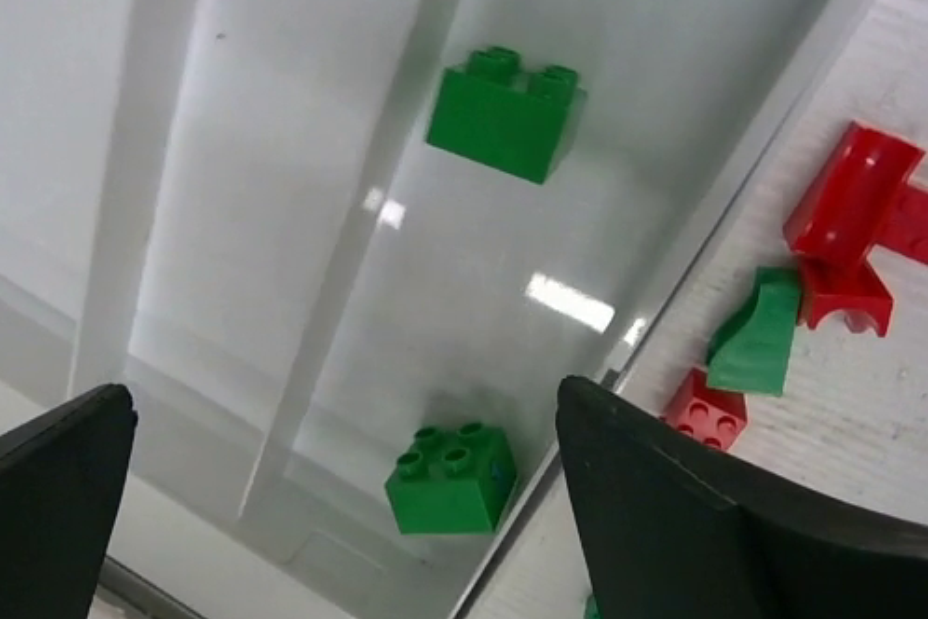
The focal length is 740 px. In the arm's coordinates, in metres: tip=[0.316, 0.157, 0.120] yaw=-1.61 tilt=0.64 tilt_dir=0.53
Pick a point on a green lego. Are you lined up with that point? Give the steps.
Green lego: at (500, 118)
Where the gripper would land if it went straight down: (463, 269)
Offset right in the image ≈ 0.018 m
Offset up in the image ≈ 0.050 m
Image right, in the arm's axes = (cos(yaw), sin(yaw)) = (cos(-1.61), sin(-1.61)) = (-0.039, -0.999)
Image up, in the arm's axes = (-sin(yaw), cos(yaw)) = (0.999, -0.039)
Move = offset right × image right + offset up × image up = 0.018 × (-0.039, -0.999) + 0.050 × (0.999, -0.039) = (0.049, -0.020) m
Goal = tip + move = (0.316, 0.157) + (0.049, -0.020) = (0.365, 0.137) m
Distance to move = √(0.049² + (-0.020)²) = 0.053 m
Lined up (within 0.02 m)? 0.053 ≥ 0.02, so no
